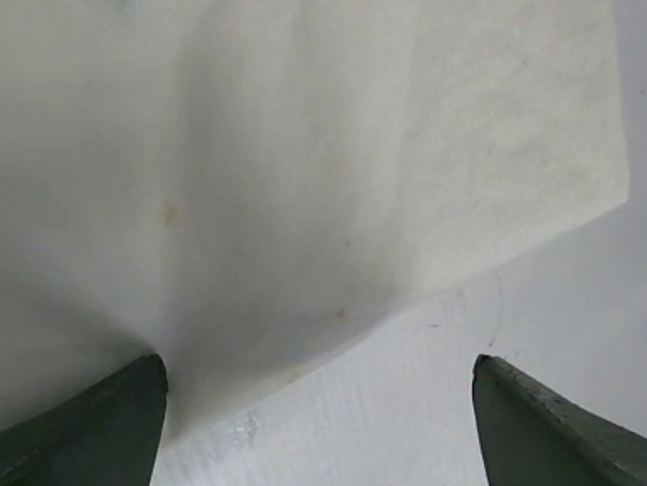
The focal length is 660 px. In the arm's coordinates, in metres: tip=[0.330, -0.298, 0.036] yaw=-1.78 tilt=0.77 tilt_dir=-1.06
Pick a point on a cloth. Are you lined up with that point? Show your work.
Cloth: at (204, 123)
Where the gripper would land if lowered vertically: (268, 338)
Offset right in the image ≈ -0.017 m
Offset up in the image ≈ 0.055 m
Image right, in the arm's axes = (cos(yaw), sin(yaw)) = (cos(-1.78), sin(-1.78)) = (-0.208, -0.978)
Image up, in the arm's axes = (-sin(yaw), cos(yaw)) = (0.978, -0.208)
Move = offset right × image right + offset up × image up = -0.017 × (-0.208, -0.978) + 0.055 × (0.978, -0.208) = (0.057, 0.005) m
New position = tip + move = (0.330, -0.298) + (0.057, 0.005) = (0.387, -0.293) m
Distance to move = √(0.057² + 0.005²) = 0.057 m
Lined up (within 0.02 m)? 0.057 ≥ 0.02, so no
